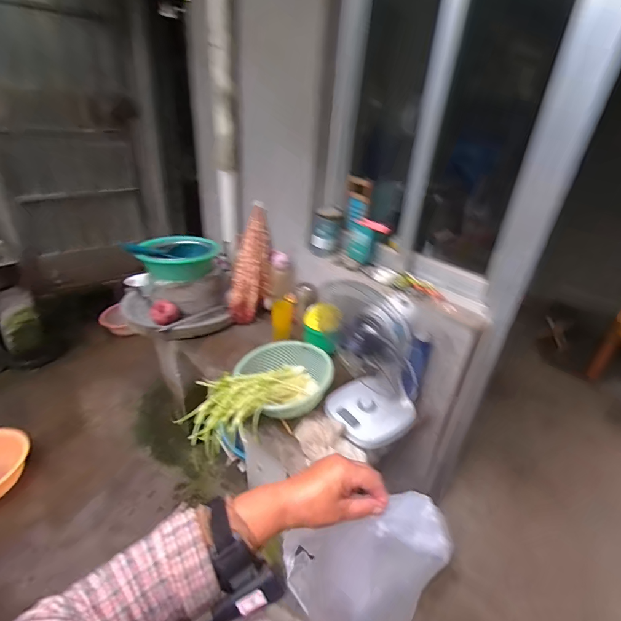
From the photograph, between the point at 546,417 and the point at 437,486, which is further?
the point at 546,417

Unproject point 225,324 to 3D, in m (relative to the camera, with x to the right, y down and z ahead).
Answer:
(-0.364, 0.062, 1.516)

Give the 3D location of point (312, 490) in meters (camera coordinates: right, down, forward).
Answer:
(0.002, 0.196, 0.385)

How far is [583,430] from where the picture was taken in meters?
2.133

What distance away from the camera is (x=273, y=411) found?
0.988 meters

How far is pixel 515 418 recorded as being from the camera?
2.125 m

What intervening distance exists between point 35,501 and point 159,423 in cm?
55.4

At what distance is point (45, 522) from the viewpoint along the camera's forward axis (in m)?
1.380

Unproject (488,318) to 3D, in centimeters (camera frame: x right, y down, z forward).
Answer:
(52.4, 2.3, 104.5)

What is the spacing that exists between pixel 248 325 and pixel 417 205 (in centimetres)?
86.4

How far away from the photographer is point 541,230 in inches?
36.32

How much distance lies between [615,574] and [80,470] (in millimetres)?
2259

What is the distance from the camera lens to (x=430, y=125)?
104.3 cm

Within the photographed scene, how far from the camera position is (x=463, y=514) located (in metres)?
1.366

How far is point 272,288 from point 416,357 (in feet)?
2.418

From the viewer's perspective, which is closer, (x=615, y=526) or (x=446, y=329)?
(x=446, y=329)

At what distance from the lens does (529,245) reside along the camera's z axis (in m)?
0.950

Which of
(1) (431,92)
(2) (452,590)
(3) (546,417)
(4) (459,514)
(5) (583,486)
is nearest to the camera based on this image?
(1) (431,92)

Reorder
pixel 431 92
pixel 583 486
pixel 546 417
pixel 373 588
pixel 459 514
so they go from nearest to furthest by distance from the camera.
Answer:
pixel 373 588 → pixel 431 92 → pixel 459 514 → pixel 583 486 → pixel 546 417

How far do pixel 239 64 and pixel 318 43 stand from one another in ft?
1.480

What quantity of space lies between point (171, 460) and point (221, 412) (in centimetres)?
114.6

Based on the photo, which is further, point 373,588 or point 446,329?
point 446,329

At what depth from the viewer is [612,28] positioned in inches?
27.38
